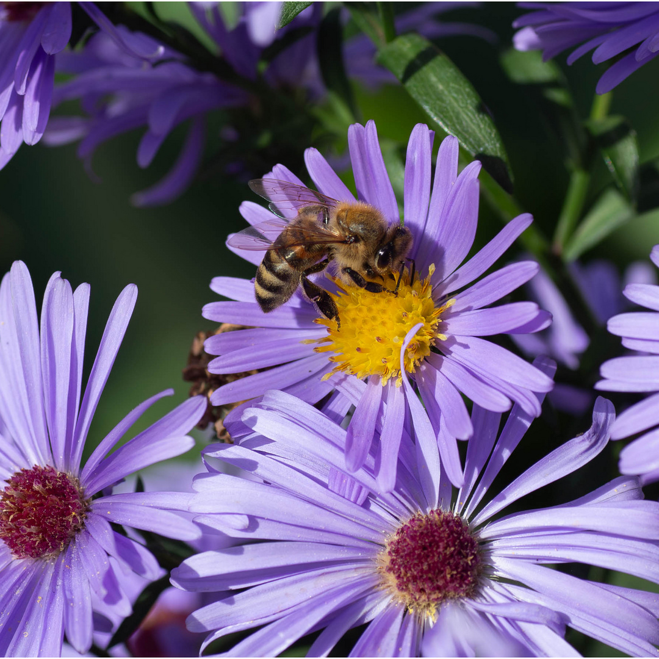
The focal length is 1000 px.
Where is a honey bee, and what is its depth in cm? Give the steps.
Pixel: (319, 244)
Edges: (230, 237), (407, 251)
Size in the image = √((407 − 230)² + (251 − 237)²) = 178 px
Real size ≈ 1.5 cm
Distance = focal length × real size / size in the image = 1000 × 1.5 / 178 = 8.4 cm
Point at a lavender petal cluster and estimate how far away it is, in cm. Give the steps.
Pixel: (410, 318)
Edges: (214, 395), (529, 223)
Size in the image = √((529 − 214)² + (395 − 223)²) = 359 px
Real size ≈ 2.9 cm
Distance = focal length × real size / size in the image = 1000 × 2.9 / 359 = 8.1 cm
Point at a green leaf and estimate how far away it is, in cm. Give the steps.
Pixel: (448, 100)
Edges: (395, 39), (512, 188)
Size in the image = √((512 − 395)² + (188 − 39)²) = 189 px
Real size ≈ 1.6 cm
Distance = focal length × real size / size in the image = 1000 × 1.6 / 189 = 8.5 cm
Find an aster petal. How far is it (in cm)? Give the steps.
Pixel: (260, 563)
Edges: (172, 577), (373, 549)
Size in the image = √((373 − 172)² + (577 − 549)²) = 203 px
Real size ≈ 1.5 cm
Distance = focal length × real size / size in the image = 1000 × 1.5 / 203 = 7.4 cm
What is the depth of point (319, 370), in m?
0.084
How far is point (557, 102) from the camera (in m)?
0.094
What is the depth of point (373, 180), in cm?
8.3
